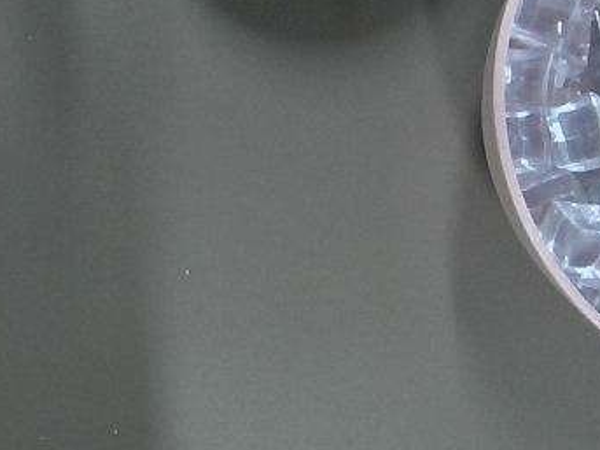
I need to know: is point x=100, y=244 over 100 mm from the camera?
Yes
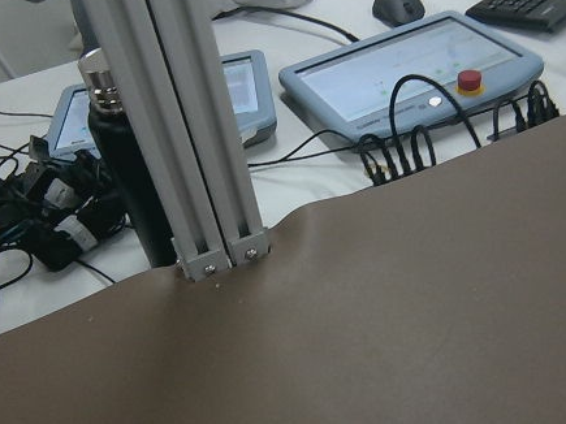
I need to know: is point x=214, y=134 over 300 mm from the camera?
Yes
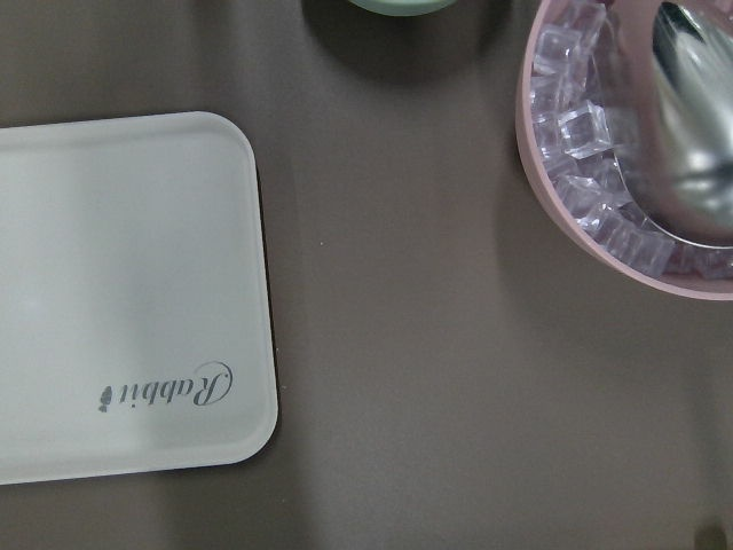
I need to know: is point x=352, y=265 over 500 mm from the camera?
No
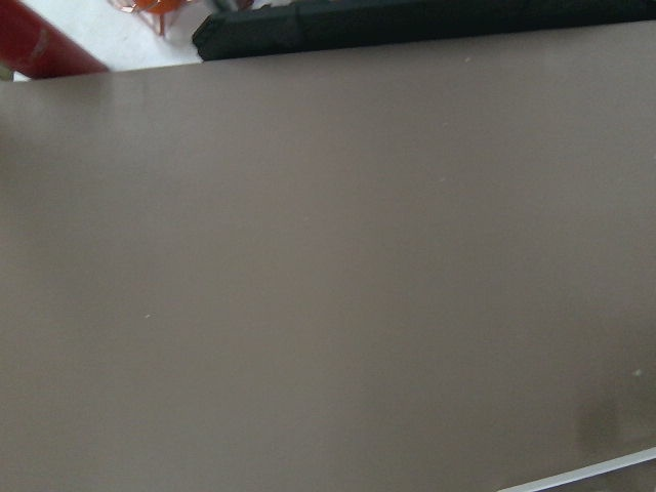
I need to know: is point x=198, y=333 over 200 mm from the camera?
Yes
